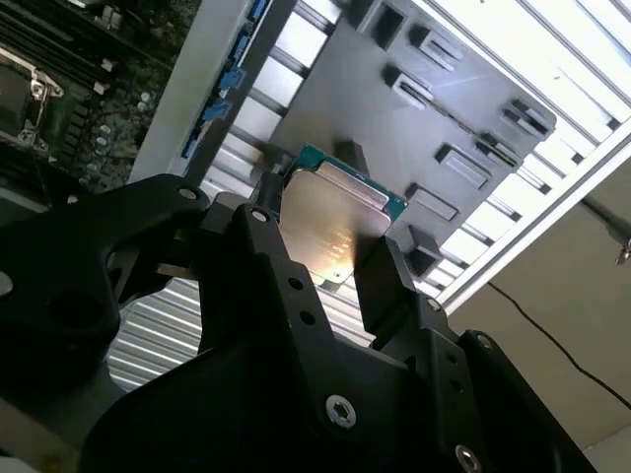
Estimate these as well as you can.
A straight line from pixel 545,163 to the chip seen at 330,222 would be 13 inches long.
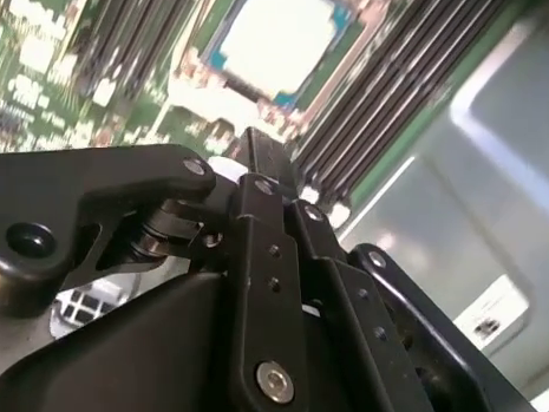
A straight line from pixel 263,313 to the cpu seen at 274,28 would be 6 inches long.
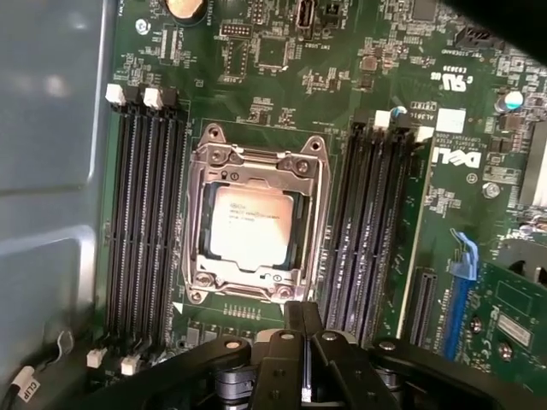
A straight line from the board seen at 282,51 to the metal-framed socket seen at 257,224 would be 4 inches long.
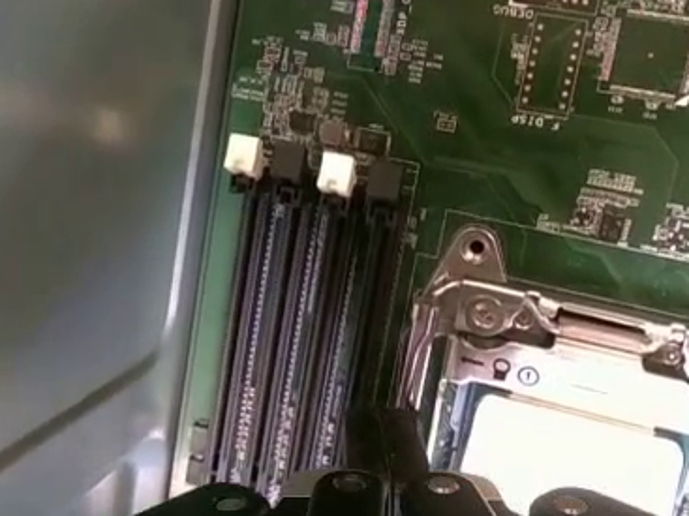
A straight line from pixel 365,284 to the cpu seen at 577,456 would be 2 inches long.
